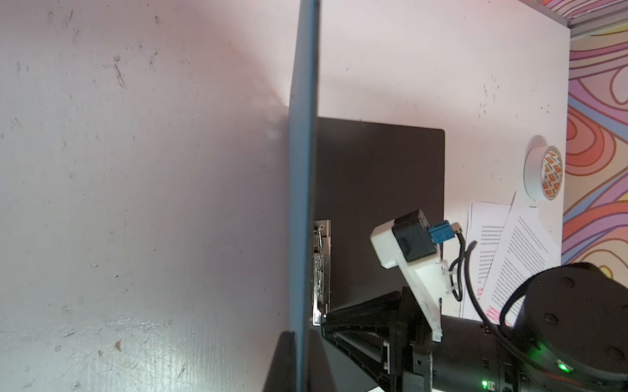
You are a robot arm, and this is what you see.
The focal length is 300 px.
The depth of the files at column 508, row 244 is 54.7 cm.
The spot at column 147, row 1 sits 21.9 cm from the camera.
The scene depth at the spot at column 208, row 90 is 25.0 cm.
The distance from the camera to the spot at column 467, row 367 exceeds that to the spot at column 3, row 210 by 5.9 cm.
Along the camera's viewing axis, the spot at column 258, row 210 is 28.4 cm out.
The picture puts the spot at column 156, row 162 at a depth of 23.1 cm.
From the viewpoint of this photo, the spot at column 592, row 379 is 18.8 cm away.
